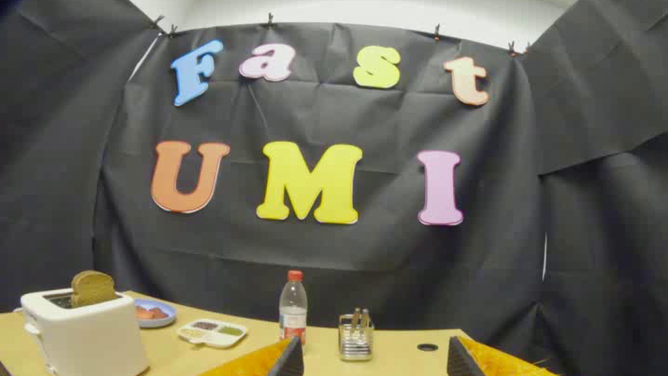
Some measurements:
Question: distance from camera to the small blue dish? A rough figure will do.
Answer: ~70 cm

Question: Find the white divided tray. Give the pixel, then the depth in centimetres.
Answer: (213, 332), 65 cm

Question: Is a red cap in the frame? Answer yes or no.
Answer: Yes

